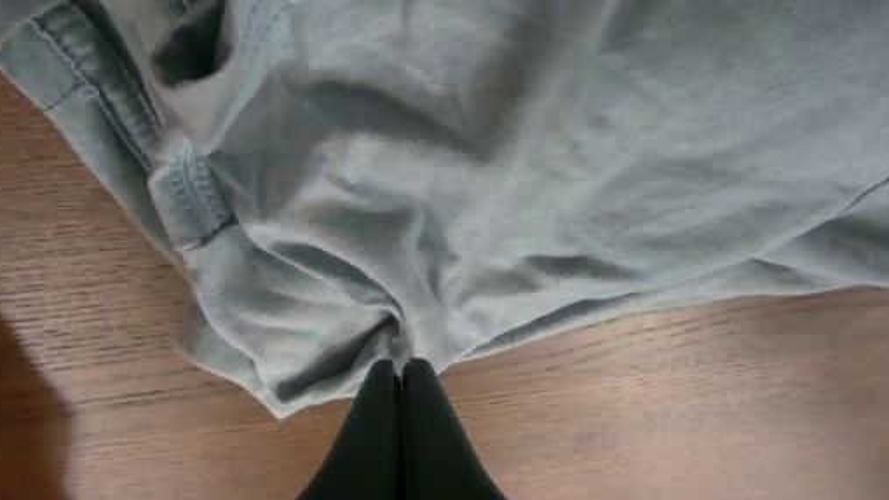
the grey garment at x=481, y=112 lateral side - right
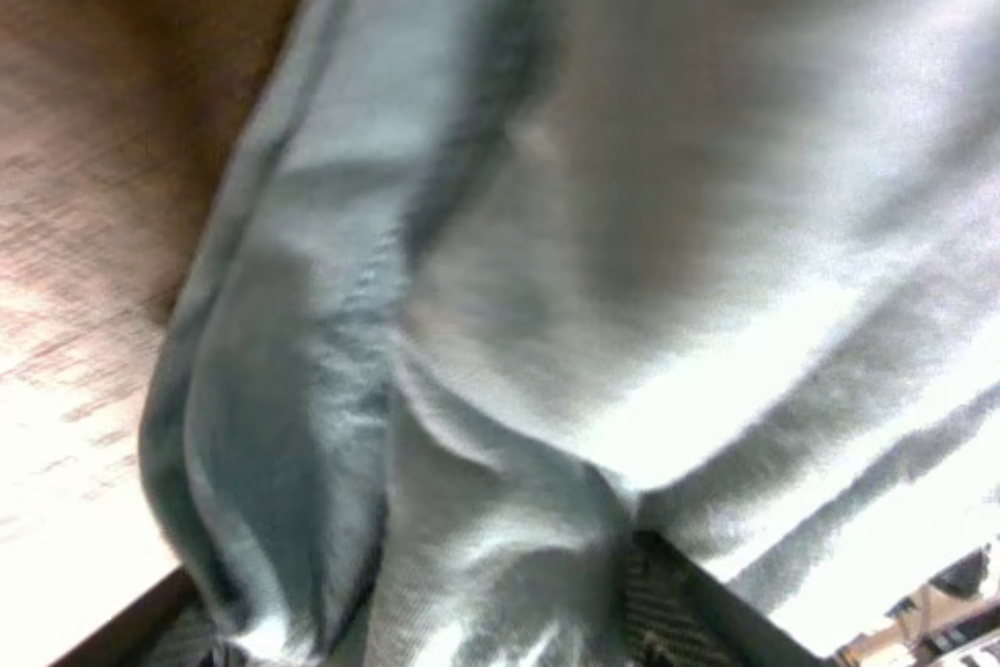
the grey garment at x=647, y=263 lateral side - right
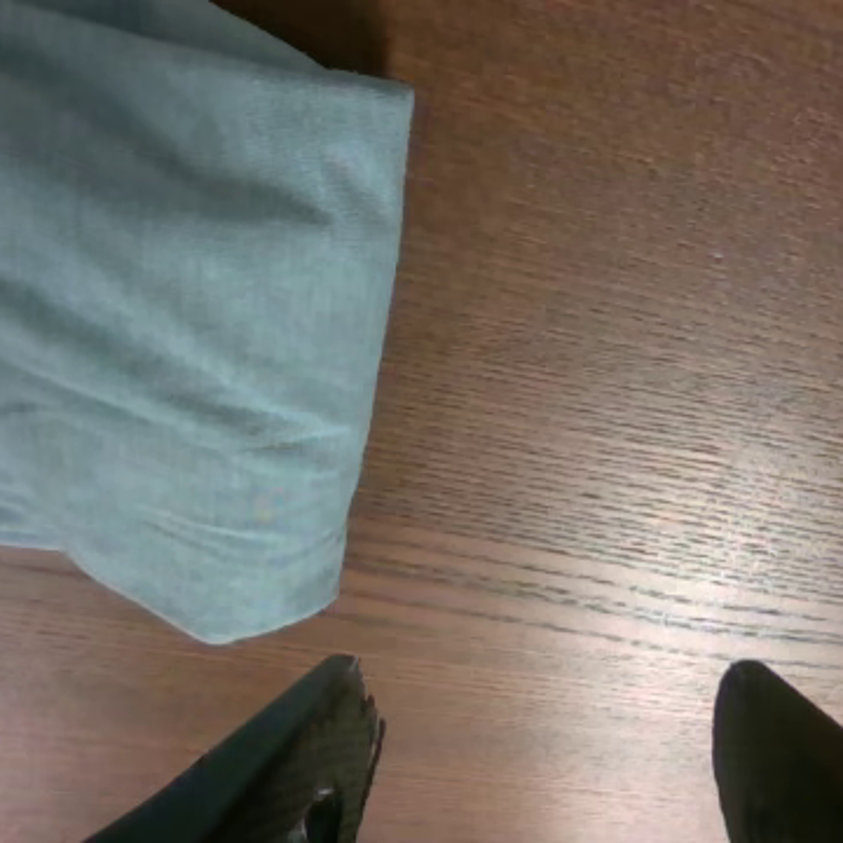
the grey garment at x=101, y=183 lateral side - left
